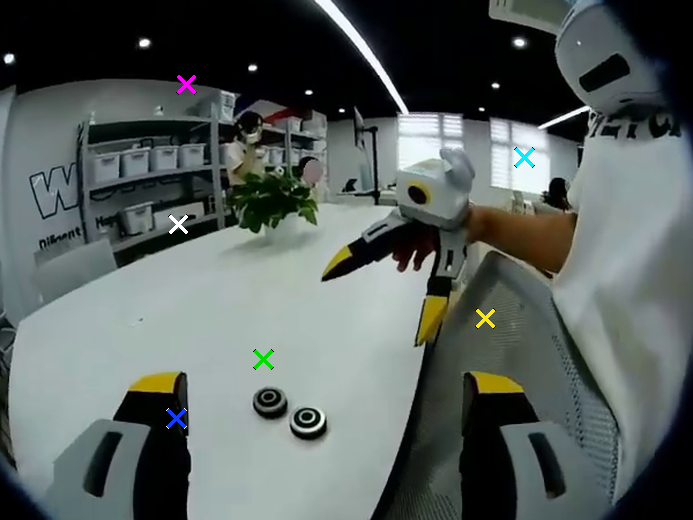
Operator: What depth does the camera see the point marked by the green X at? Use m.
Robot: 0.4
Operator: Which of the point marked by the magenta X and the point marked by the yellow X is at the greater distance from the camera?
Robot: point marked by the magenta X
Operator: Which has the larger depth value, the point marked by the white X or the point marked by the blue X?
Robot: point marked by the white X
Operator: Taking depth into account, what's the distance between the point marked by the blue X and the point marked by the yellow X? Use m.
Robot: 0.3
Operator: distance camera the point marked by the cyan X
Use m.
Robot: 4.3
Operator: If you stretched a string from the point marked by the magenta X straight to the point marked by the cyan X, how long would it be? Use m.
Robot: 6.7
